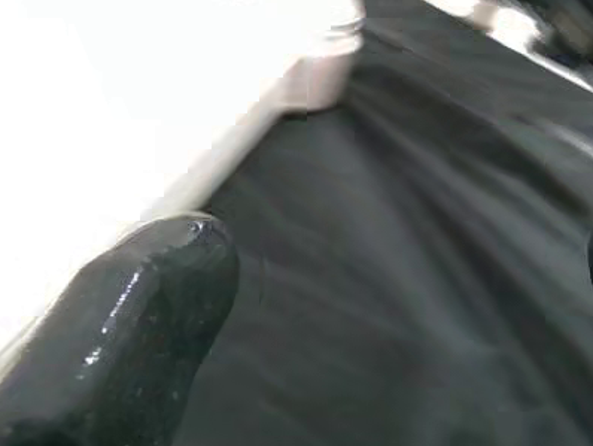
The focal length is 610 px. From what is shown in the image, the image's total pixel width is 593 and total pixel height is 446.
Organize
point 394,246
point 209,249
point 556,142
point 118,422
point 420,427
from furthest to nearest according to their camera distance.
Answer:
point 556,142, point 394,246, point 420,427, point 209,249, point 118,422

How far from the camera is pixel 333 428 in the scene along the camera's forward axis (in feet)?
0.561

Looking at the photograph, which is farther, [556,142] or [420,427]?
[556,142]

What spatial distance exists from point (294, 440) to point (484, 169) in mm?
175

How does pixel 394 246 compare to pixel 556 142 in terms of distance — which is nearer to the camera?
pixel 394 246

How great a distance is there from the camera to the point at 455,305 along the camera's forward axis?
22.2 centimetres

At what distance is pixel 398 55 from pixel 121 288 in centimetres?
32.4

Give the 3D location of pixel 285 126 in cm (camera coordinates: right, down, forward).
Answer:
(-0.5, -4.5, 28.2)

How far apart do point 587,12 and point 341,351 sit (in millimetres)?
156

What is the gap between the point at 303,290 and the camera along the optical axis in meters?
0.210

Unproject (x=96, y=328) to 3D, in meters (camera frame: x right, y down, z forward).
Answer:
(-0.021, 0.011, 0.067)

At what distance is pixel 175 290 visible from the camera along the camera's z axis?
0.077m

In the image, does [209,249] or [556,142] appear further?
[556,142]

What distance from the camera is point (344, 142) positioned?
28.3cm

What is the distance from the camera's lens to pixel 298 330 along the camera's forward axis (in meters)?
0.196

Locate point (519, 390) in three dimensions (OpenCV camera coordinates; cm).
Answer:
(7.4, 5.6, 19.9)

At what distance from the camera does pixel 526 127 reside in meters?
0.332

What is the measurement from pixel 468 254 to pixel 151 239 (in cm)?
18.4

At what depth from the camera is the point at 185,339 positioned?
0.081 metres

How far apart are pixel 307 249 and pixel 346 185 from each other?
46mm

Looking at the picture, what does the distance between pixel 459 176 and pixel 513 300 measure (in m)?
0.072

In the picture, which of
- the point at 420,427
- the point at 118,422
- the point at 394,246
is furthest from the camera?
the point at 394,246

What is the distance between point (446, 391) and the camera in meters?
0.190
